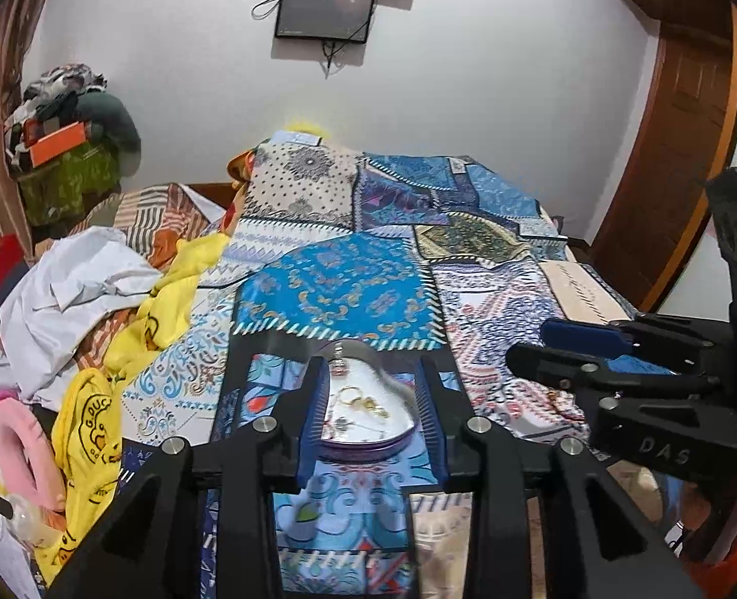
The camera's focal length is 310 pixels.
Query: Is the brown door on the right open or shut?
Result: It looks shut
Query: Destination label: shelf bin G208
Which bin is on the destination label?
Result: The destination label says bin G208.
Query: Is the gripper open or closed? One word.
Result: Open
Query: Estimate how far from the lens the spot @ x=340, y=364 is. [metres] Digits only.
Result: 0.249
Query: Distance of the spot @ x=340, y=364 relative to the heart-shaped tray @ x=367, y=445, in metres? Digits only.
Result: 0.074
Query: Need depth of the point at x=148, y=318 from the camera. [metres] Digits only.
Result: 0.348
Query: Where along the depth axis is the heart-shaped tray @ x=367, y=445, counting from the camera, in metres? Digits only.
Result: 0.197
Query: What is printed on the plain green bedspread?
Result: The bedspread isn't plain green; it is a multicoloured patchwork of patterns.
